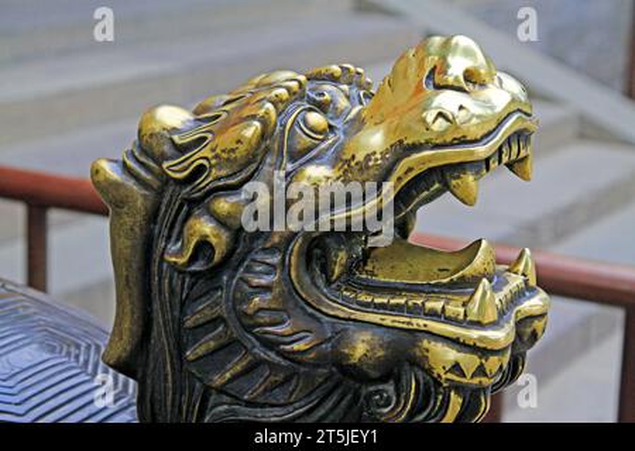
The camera is separated from the sharp tooth at (483, 305) by 1.85m.
The sharp tooth at (483, 305) and the tongue at (429, 264) are 0.10m apart.
A straight line from the dragon head sculpture at (321, 281) to the surface at (167, 148) would be 0.21m long.
The range from the camera to the tongue at (429, 264) is 1.92m.
Along the camera's viewing axis, the dragon head sculpture at (321, 281) is 1.88m out.
Seen from the camera, the surface at (511, 348) lies at a depth of 1.90m.
The surface at (167, 148) has a depth from the camera of 1.91m.
